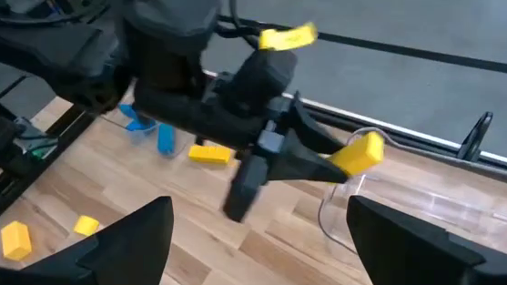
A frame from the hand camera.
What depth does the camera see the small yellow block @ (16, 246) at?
about 51.6 centimetres

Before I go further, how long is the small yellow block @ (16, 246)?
about 7.2 centimetres

